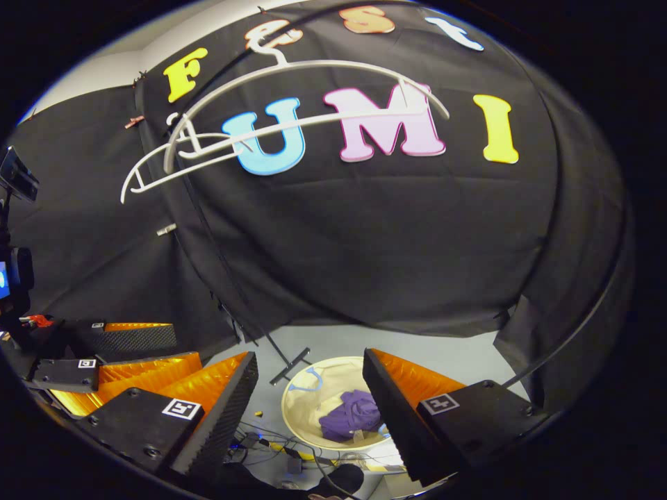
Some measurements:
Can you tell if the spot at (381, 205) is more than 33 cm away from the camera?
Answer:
Yes.
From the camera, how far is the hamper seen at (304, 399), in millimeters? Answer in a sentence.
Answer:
The camera is separated from the hamper seen at (304, 399) by 522 mm.
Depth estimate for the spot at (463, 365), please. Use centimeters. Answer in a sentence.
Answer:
Looking through the camera, the spot at (463, 365) is about 77.7 cm away.
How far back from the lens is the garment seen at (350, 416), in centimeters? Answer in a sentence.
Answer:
From where the picture was taken, the garment seen at (350, 416) is about 53.8 cm away.
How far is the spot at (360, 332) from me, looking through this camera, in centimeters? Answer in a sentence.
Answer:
The spot at (360, 332) has a depth from the camera of 113.9 cm.
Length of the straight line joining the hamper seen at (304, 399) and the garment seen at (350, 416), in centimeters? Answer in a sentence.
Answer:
In the real scene, the hamper seen at (304, 399) and the garment seen at (350, 416) are separated by 18.7 cm, point to point.
